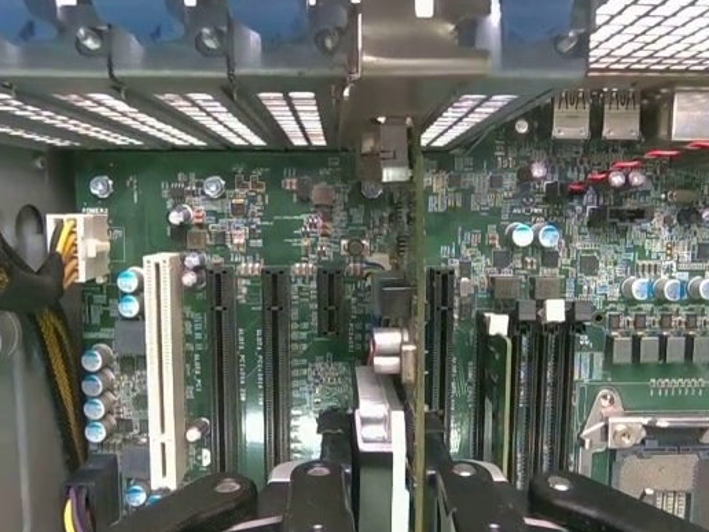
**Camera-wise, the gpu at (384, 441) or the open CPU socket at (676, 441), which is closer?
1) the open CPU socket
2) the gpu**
2) the gpu

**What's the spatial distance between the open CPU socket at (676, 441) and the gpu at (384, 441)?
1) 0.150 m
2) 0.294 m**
1) 0.150 m

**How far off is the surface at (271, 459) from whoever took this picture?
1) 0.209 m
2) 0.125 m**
1) 0.209 m

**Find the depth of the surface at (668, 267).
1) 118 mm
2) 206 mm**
2) 206 mm

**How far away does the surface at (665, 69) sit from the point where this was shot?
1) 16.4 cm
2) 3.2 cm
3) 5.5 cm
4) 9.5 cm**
1) 16.4 cm

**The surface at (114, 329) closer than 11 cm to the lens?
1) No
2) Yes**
1) No

